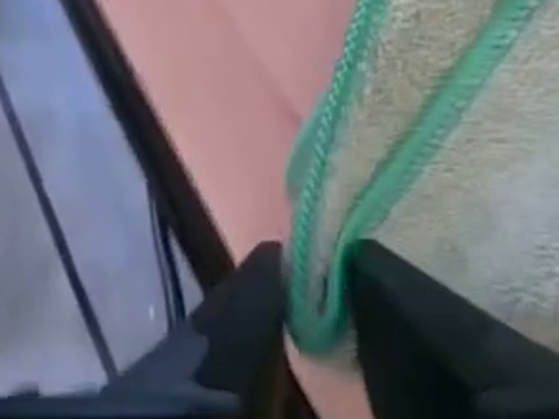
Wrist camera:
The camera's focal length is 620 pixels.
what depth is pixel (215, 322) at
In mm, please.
74 mm

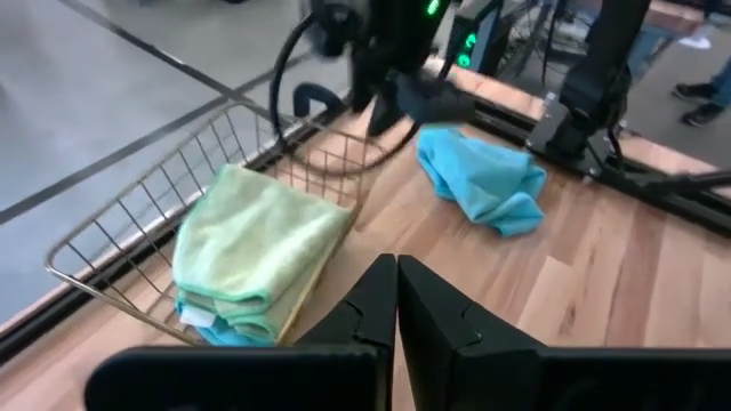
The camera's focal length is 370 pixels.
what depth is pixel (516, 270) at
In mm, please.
482 mm

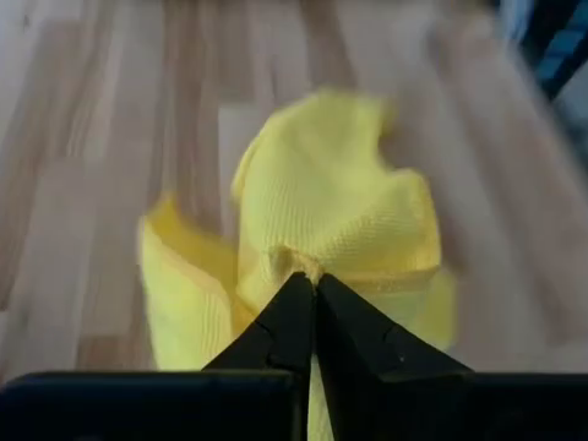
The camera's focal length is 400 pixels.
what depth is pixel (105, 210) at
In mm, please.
278 mm

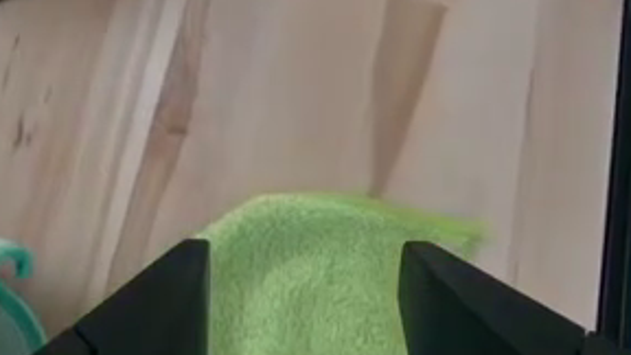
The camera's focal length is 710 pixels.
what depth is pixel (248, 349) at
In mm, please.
281 mm

